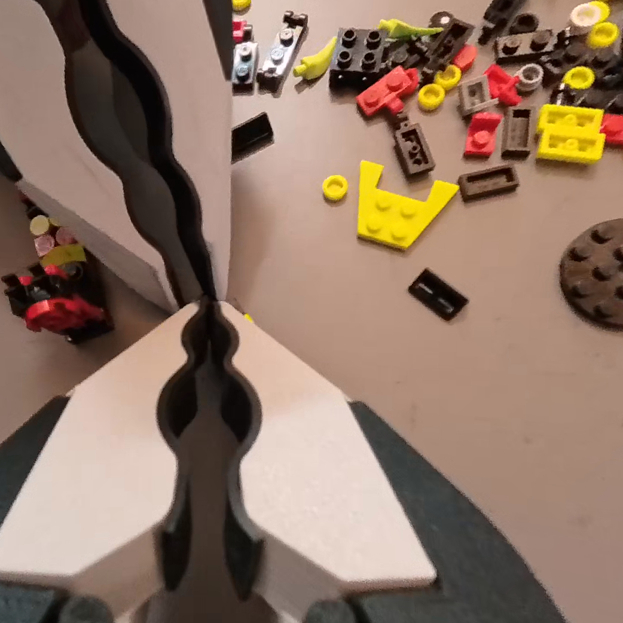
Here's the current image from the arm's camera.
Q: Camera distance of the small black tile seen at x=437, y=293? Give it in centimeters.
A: Roughly 16.3 cm.
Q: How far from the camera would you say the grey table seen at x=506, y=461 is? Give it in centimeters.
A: About 15.1 cm.
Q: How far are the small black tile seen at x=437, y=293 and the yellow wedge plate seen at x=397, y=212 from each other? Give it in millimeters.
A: 29 mm or so.
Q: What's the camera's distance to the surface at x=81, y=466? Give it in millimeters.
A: About 71 mm.
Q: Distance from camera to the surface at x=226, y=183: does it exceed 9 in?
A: Nope.
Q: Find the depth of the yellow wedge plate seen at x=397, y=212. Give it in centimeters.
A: I'd say 16.7 cm.
